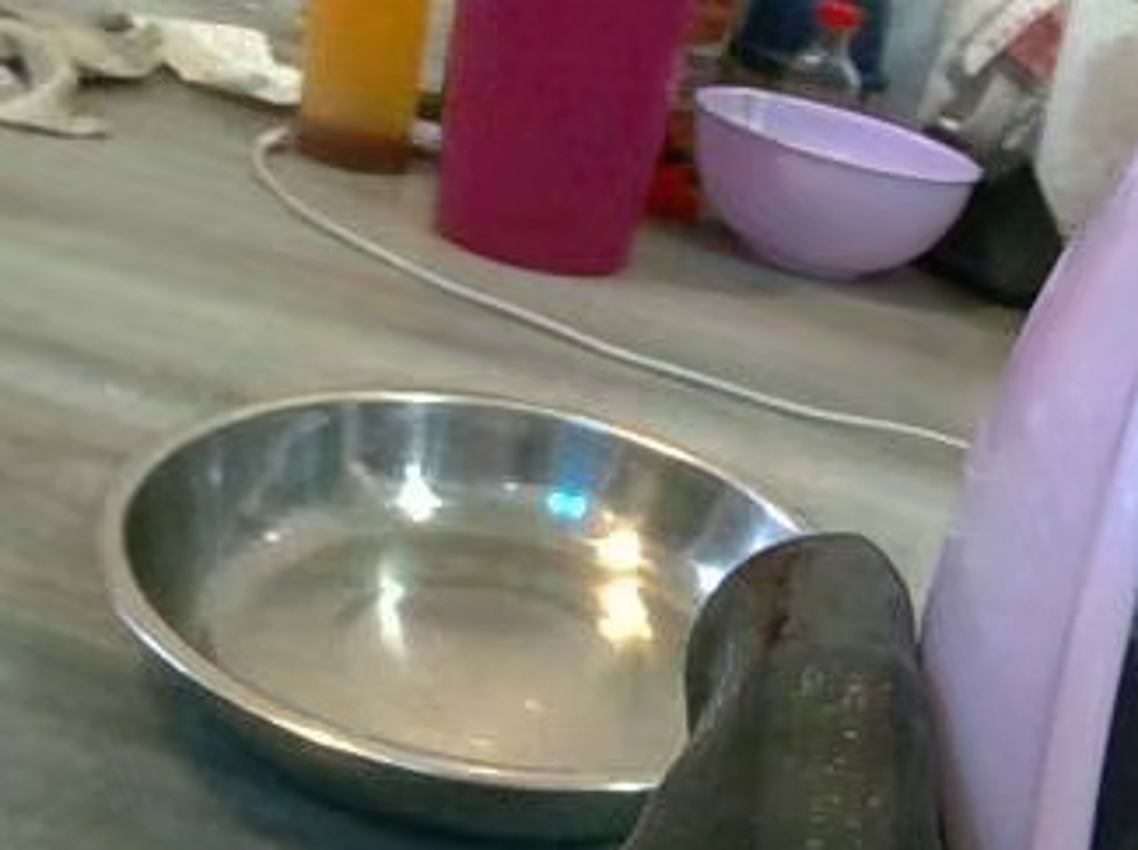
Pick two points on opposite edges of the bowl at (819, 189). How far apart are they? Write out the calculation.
Real size ≈ 12.6 cm
Edges: (697, 159), (955, 223)
Size in pixels = √((955 - 697)² + (223 - 159)²) = 266 px
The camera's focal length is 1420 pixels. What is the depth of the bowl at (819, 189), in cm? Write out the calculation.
Distance = focal length × real size / size in pixels = 1420 × 12.6 / 266 = 67.3 cm
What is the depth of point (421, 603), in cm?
32.5
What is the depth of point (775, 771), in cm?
6.5
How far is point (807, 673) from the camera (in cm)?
7.1
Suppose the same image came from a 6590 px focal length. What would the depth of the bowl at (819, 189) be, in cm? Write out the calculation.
Distance = focal length × real size / size in pixels = 6590 × 12.6 / 266 = 312.2 cm
